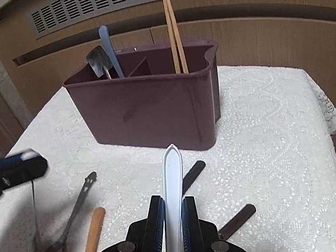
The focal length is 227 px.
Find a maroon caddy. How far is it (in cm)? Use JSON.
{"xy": [151, 103], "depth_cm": 23.8}
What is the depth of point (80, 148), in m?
0.326
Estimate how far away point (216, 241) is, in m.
0.081
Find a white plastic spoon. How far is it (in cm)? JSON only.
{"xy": [172, 225], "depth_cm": 11.9}
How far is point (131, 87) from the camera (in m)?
0.228
